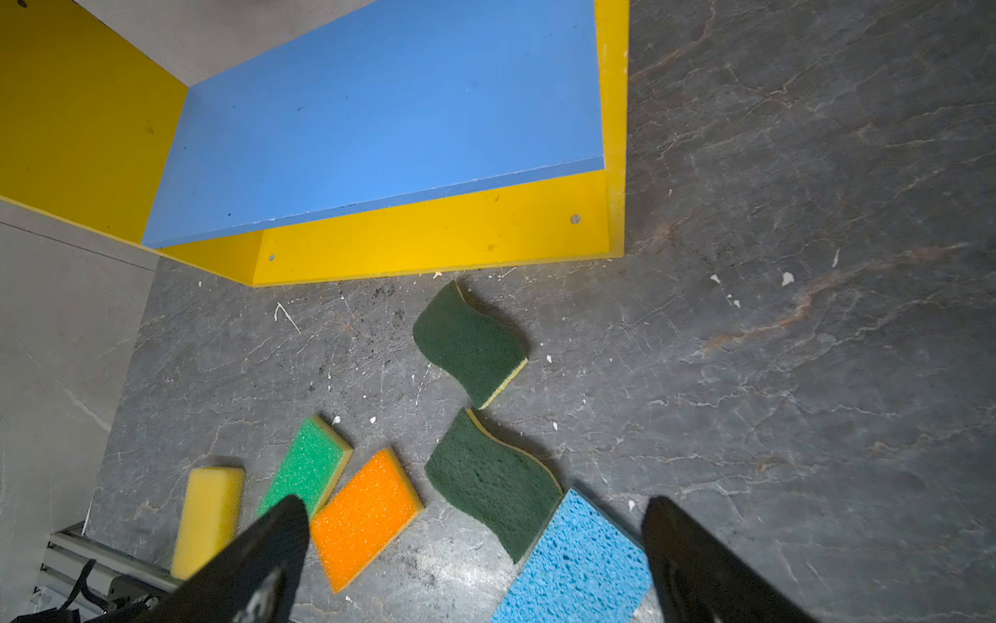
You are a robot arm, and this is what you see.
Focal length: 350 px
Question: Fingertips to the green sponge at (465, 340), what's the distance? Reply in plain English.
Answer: The separation between the fingertips and the green sponge at (465, 340) measures 24.8 centimeters.

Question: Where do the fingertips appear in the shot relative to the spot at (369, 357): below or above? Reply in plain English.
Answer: In the shot, the fingertips are below the spot at (369, 357).

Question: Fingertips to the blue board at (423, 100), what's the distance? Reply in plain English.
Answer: The separation between the fingertips and the blue board at (423, 100) measures 27.1 centimeters.

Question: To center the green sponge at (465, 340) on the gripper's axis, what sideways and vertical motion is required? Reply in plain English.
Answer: To line the gripper up with the green sponge at (465, 340) in its own frame, it should move 0.7 centimeters left and 9.0 centimeters down.

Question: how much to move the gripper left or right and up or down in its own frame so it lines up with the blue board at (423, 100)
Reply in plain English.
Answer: To center the blue board at (423, 100) on the tool axis, the gripper moves 3.7 centimeters left and 10.3 centimeters up.

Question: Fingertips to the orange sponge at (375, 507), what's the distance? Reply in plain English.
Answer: The separation between the fingertips and the orange sponge at (375, 507) measures 29.3 centimeters.

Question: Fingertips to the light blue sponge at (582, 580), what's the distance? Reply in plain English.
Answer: The separation between the fingertips and the light blue sponge at (582, 580) measures 23.6 centimeters.

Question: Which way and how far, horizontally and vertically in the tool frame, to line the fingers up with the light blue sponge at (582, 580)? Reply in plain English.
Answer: The sideways and vertical offset from the gripper's axis to the light blue sponge at (582, 580) is 8.4 centimeters right and 20.3 centimeters down.

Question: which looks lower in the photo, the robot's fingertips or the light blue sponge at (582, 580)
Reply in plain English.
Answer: In the photo, the light blue sponge at (582, 580) appears lower than the robot's fingertips.

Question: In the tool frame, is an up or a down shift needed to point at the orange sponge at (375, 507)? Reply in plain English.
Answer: In the end effector's frame, pointing straight at the orange sponge at (375, 507) requires the gripper to move down.

